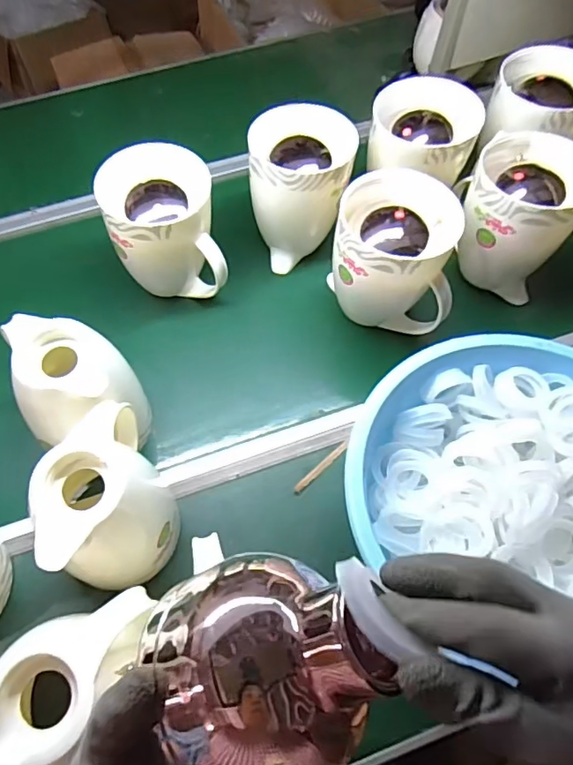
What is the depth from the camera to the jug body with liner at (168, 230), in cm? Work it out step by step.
Opposite edges: (160, 142), (160, 297)
Physical size parallel to the image plane ≈ 22.4 cm
Size in the image = 297 - 142 = 155 px
Focal length ≈ 530 px
Depth = focal length × physical size / size in the image = 530 × 22.4 / 155 = 76.6 cm
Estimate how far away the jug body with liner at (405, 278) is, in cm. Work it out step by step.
Opposite edges: (397, 168), (398, 333)
Physical size parallel to the image plane ≈ 22.9 cm
Size in the image = √((398 - 397)² + (333 - 168)²) = 165 px
Depth = focal length × physical size / size in the image = 530 × 22.9 / 165 = 73.6 cm
